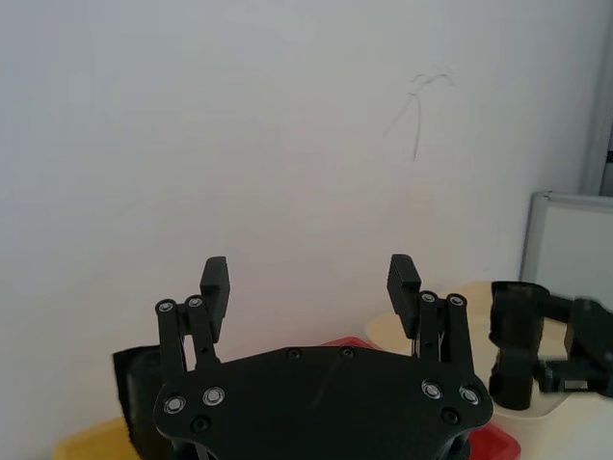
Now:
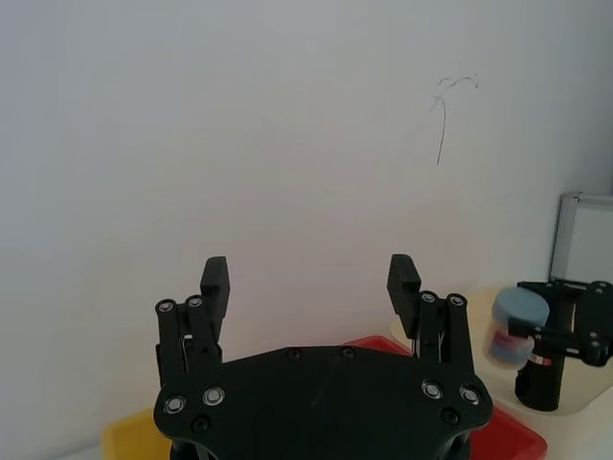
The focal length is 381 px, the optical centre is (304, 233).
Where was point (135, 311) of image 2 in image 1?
[95, 315]
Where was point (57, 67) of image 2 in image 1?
out of view
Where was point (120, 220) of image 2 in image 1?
[78, 217]
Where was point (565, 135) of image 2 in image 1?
[536, 134]
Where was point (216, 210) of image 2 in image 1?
[183, 207]
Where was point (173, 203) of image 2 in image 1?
[136, 199]
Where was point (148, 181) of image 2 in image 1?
[109, 175]
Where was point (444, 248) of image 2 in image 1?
[420, 245]
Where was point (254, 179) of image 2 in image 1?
[225, 174]
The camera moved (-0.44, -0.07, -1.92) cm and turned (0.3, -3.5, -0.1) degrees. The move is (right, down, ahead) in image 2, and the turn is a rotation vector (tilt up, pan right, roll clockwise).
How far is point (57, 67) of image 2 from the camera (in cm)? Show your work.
Match in image 1: out of view, so can't triangulate
Depth by eye ≈ 36.8 cm
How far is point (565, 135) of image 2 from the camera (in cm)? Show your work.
Match in image 1: (536, 134)
Lens distortion: small
Corrected for the turn = (536, 134) rotated by (-0.3, 3.5, 0.1) degrees = (569, 133)
Shift in x = 569 - 565 = 4 px, too small to triangulate
Depth by eye ≈ 86.9 cm
